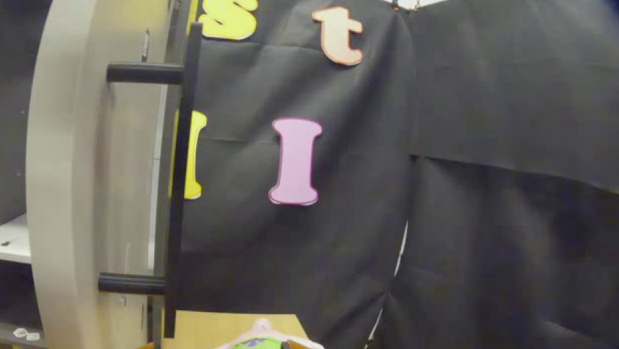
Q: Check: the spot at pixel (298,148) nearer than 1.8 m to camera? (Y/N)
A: Y
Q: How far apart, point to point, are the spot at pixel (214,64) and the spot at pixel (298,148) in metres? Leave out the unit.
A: 0.408
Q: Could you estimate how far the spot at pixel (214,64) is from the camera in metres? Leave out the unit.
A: 0.957
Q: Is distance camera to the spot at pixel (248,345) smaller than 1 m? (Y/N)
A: Y
